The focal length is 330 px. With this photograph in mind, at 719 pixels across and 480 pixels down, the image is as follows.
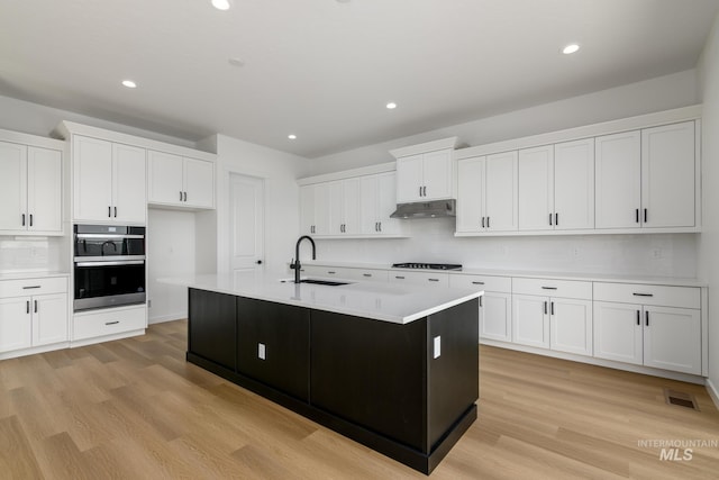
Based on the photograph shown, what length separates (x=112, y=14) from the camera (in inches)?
93.8

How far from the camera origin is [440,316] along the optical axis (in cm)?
196

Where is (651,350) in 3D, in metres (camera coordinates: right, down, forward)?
(2.60, 0.98, 2.98)

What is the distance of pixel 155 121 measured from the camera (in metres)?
4.54

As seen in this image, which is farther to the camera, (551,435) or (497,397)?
(497,397)

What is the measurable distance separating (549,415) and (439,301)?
1.29 m

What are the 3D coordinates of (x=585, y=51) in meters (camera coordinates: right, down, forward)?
(1.93, -1.61, 2.85)

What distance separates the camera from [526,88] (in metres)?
3.54

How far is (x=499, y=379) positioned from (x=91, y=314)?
14.9ft

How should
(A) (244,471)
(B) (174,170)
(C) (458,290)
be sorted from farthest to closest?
(B) (174,170) > (C) (458,290) > (A) (244,471)

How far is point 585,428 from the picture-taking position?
2184 mm

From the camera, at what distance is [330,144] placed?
569cm

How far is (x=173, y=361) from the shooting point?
342 cm

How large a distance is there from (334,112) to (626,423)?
4092 millimetres

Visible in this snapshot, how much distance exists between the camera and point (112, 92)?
143 inches

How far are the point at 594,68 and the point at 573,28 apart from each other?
83cm

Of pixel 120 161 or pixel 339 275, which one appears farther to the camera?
pixel 339 275

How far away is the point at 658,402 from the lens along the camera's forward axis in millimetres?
2539

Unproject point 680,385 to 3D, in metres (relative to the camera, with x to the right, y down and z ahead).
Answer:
(2.73, 1.23, 2.85)

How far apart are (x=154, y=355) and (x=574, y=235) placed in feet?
15.8

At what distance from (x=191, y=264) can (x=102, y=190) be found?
5.78 feet

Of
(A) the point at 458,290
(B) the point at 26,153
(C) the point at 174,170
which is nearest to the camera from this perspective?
(A) the point at 458,290

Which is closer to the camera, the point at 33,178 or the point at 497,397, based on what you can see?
the point at 497,397
